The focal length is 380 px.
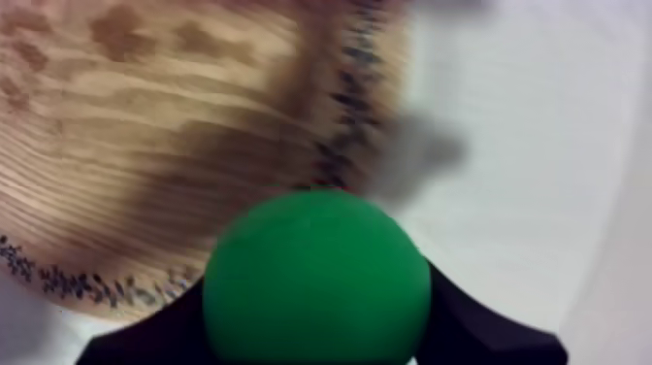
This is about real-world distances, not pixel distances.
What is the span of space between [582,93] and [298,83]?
0.195 metres

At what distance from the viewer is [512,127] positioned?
8.51 inches

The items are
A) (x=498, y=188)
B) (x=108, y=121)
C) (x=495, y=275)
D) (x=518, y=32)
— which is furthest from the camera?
(x=495, y=275)

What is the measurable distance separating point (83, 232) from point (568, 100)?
1.037 feet

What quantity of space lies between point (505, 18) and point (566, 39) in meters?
0.053

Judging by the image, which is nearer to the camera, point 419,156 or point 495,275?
point 419,156

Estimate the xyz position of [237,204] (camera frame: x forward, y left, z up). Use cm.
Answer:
(19.4, 5.2, -1.1)

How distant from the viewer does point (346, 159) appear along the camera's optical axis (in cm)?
19.3

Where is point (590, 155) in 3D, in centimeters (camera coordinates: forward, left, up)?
(23.8, -19.2, 2.1)

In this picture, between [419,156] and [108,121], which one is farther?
[419,156]

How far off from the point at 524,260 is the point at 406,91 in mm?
165

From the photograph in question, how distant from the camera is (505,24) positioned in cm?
19.1

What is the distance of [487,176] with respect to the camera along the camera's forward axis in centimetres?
22.5

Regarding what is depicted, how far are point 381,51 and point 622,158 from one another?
0.230 metres

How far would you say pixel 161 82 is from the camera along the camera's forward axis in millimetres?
168

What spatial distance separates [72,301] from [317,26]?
0.216 metres

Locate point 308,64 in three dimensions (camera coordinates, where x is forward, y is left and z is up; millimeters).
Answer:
(177, 14, 58)

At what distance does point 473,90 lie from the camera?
0.203 meters

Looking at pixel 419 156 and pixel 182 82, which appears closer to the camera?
pixel 182 82

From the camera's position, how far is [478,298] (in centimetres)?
26.2

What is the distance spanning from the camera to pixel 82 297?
0.186m

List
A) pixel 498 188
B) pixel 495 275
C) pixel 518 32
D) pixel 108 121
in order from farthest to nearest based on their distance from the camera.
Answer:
pixel 495 275
pixel 498 188
pixel 518 32
pixel 108 121

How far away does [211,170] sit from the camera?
0.187m
